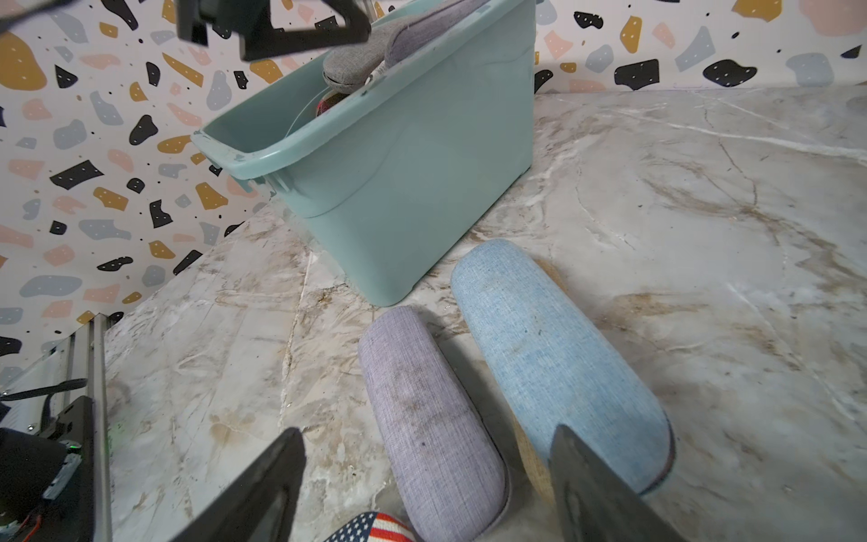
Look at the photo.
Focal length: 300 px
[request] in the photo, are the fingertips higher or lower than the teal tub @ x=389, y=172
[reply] In the photo, the fingertips appear lower than the teal tub @ x=389, y=172.
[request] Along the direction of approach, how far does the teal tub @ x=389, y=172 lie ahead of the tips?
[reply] 6.9 inches more.
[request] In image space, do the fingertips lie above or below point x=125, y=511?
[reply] The fingertips appear above point x=125, y=511 in the image.
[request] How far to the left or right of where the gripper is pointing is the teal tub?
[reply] It comes to 1.2 inches left.
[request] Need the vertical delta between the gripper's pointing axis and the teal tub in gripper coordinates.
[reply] Approximately 1.8 inches up.
